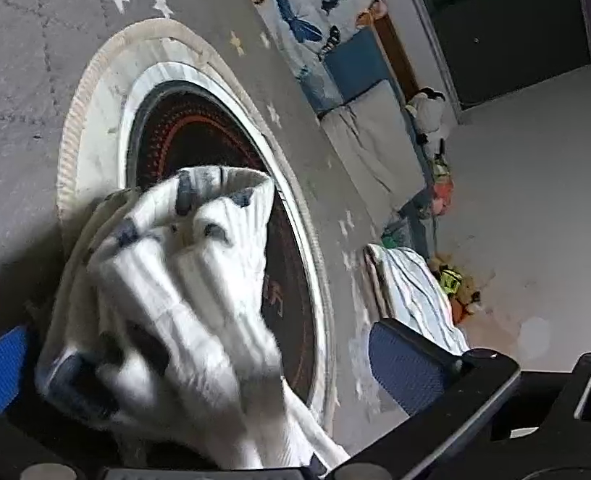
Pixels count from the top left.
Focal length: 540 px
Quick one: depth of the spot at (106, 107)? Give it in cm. ~23.6 centimetres
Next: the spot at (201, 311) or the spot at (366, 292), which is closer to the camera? the spot at (201, 311)
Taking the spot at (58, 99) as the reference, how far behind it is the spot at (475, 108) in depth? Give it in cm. ~304.9 centimetres
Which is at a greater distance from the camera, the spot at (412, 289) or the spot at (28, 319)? the spot at (412, 289)
